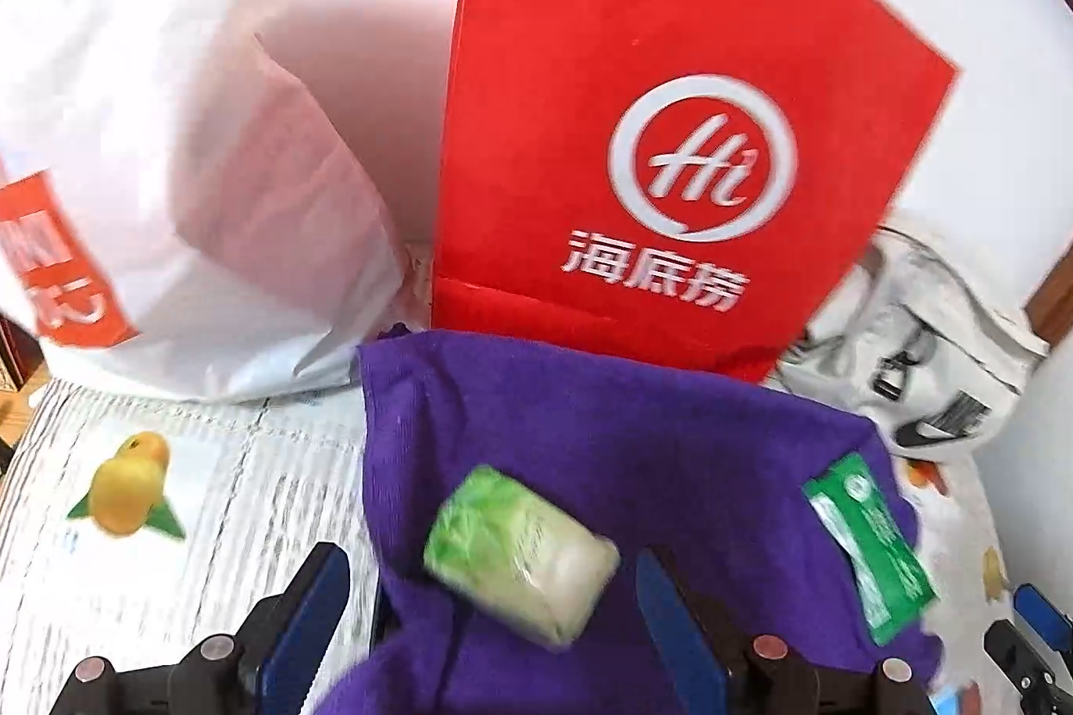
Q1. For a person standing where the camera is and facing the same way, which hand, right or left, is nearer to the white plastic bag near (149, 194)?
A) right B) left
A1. B

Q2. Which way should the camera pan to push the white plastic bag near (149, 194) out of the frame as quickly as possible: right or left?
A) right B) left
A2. A

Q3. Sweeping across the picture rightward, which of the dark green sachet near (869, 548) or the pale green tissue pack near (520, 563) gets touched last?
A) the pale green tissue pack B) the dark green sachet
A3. B

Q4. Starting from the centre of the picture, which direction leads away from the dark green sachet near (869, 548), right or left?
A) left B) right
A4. A

